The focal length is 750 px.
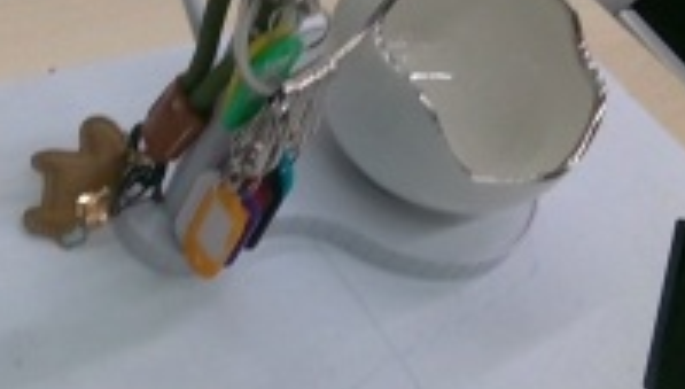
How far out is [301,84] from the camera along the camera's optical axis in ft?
0.808

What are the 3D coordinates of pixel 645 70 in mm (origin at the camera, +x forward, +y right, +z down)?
(655, 241, -100)

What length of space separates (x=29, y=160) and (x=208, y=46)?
118 mm

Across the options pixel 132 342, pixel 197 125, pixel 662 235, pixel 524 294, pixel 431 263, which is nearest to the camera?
pixel 197 125

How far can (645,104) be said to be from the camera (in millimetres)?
619

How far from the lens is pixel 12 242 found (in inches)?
11.37

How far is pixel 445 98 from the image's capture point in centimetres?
40.9

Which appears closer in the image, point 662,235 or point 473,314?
point 473,314

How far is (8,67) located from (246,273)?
167 mm

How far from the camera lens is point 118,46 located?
0.407 meters

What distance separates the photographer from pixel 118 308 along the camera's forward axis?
29.4 cm

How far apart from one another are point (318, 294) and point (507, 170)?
117mm

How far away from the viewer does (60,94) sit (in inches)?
13.60

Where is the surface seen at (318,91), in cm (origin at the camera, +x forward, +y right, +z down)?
(25.9, -0.9, -3.5)

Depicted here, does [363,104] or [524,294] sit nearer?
[363,104]

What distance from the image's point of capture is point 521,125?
1.305 ft

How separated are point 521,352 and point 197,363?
165mm

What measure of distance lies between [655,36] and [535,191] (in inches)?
76.10

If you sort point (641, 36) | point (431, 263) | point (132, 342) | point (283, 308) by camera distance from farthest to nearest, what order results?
point (641, 36), point (431, 263), point (283, 308), point (132, 342)

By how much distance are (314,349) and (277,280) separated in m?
0.035

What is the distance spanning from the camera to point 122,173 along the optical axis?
0.999 feet

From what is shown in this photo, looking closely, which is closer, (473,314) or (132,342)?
(132,342)

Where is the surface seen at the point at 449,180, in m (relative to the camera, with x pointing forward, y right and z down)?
(0.334, 0.044, -0.006)
